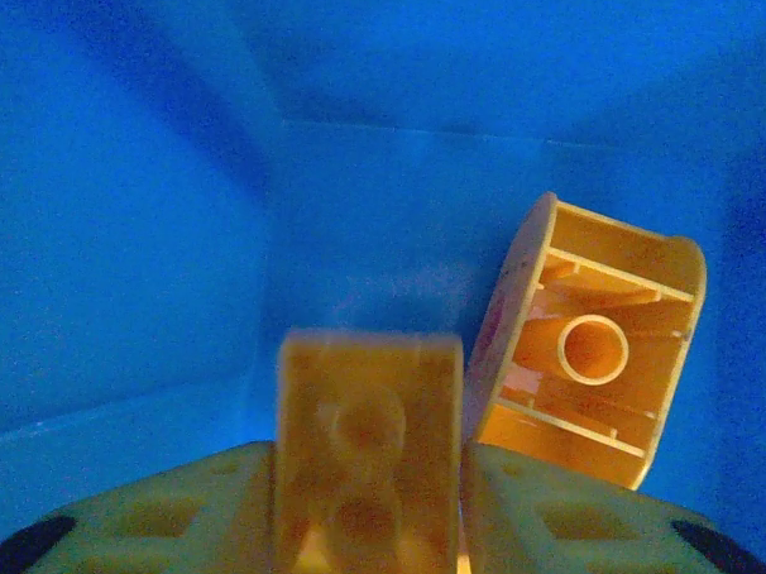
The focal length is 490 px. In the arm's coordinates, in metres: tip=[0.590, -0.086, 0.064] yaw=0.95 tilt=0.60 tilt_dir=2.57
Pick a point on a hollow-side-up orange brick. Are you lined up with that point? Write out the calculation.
Hollow-side-up orange brick: at (590, 348)
Spot straight below the gripper: (368, 469)
Gap right in the picture ≈ 0.047 m
Gap up in the picture ≈ 0.022 m
Picture right, in the arm's axes = (cos(yaw), sin(yaw)) = (cos(0.95), sin(0.95)) = (0.582, 0.813)
Picture up, in the arm's axes = (-sin(yaw), cos(yaw)) = (-0.813, 0.582)
Move = gap right × picture right + gap up × picture up = 0.047 × (0.582, 0.813) + 0.022 × (-0.813, 0.582) = (0.009, 0.051) m
Goal = tip + move = (0.590, -0.086) + (0.009, 0.051) = (0.599, -0.035) m
Distance to move = √(0.009² + 0.051²) = 0.052 m
Lined up (within 0.02 m)? 0.052 ≥ 0.02, so no
